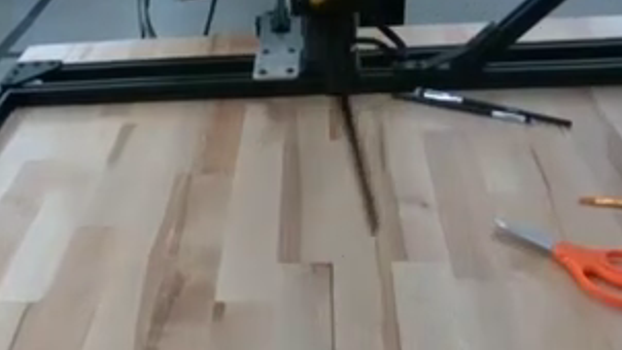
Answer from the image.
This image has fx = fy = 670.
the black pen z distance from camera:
68.3 centimetres
